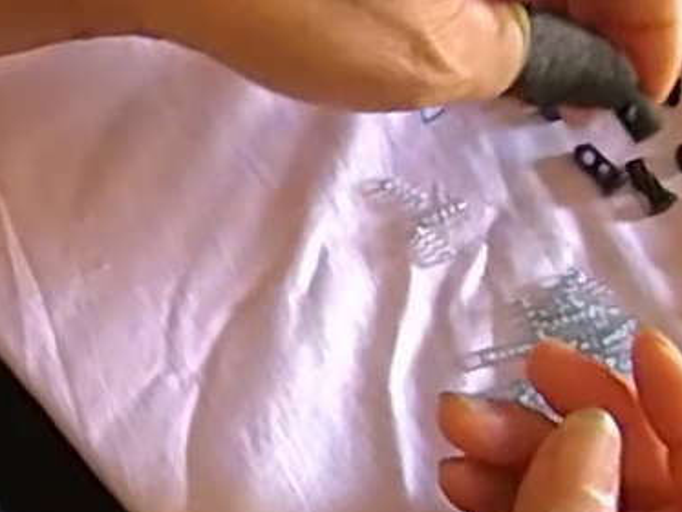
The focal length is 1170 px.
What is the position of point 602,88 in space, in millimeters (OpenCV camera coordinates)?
(63, -40, 287)

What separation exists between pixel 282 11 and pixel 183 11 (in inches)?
0.90

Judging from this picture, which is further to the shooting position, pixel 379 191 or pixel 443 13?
pixel 379 191

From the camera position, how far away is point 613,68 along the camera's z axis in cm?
28.5

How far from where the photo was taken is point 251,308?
0.32 meters

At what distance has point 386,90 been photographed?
25.9cm

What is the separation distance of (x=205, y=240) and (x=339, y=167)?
0.04 metres

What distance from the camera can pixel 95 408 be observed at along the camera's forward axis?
12.27 inches

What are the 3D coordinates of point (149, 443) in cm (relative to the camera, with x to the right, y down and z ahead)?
(-5.1, 5.0, 30.8)

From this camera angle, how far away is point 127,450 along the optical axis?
0.31 meters

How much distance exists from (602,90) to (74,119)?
15.1cm

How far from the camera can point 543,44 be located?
276mm

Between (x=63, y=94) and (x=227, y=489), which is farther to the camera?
(x=63, y=94)

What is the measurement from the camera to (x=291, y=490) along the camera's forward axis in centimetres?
30.4

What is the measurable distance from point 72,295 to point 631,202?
161 millimetres

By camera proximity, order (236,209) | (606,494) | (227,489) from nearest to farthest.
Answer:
(606,494) < (227,489) < (236,209)

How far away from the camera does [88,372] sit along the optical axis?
12.42 inches

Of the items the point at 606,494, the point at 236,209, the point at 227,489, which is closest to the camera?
the point at 606,494

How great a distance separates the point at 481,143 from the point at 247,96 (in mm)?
70

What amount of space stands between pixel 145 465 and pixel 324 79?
0.12 meters

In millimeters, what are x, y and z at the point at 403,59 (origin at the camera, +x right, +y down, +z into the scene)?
(13, -42, 255)

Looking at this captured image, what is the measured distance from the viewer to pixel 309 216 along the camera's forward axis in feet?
1.09

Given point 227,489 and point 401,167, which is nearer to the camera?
point 227,489
